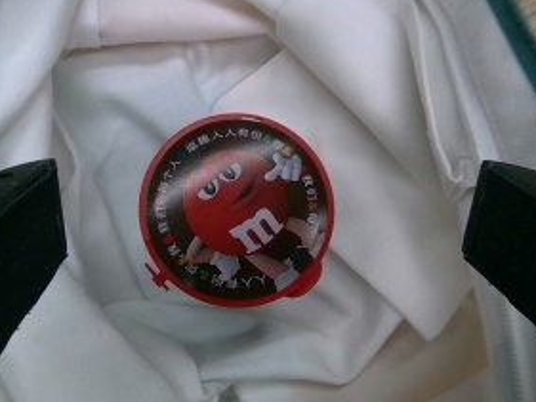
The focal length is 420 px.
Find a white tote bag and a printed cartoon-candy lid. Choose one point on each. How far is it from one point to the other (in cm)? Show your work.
White tote bag: at (56, 52), depth ≈ 17.9 cm
Printed cartoon-candy lid: at (235, 197), depth ≈ 13.4 cm
Gap in the image plane ≈ 9.9 cm
Depth gap = 17.9 - 13.4 = 4.5 cm
Straight-line distance = √(gap in the image plane² + depth gap²) = √(9.9² + 4.5²) = 10.9 cm
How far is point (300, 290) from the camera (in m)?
0.134
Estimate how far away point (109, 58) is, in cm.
22.0
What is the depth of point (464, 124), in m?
0.160
